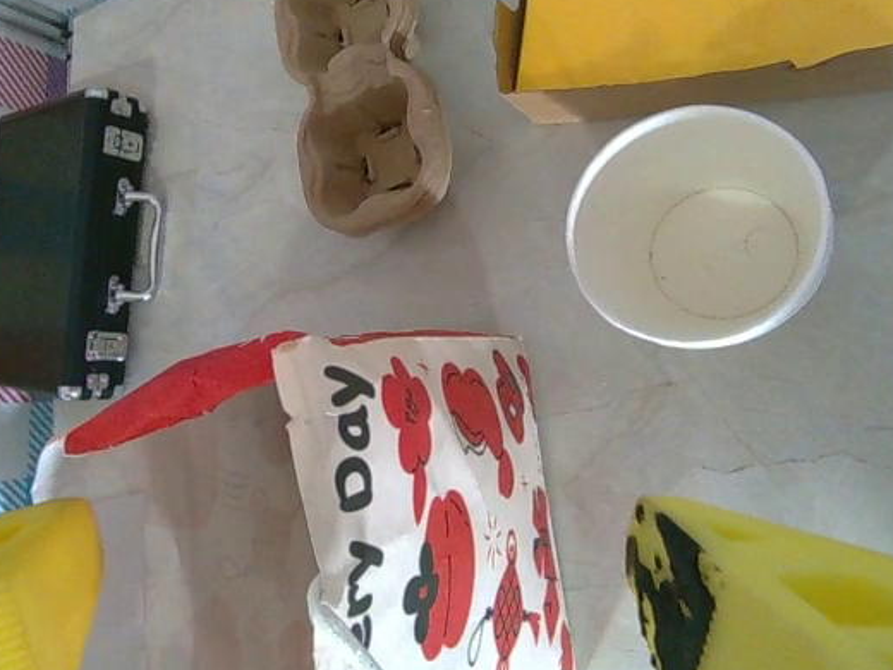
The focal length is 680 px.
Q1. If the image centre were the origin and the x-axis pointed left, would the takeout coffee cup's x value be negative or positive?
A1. negative

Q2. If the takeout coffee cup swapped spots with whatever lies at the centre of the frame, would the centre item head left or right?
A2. right

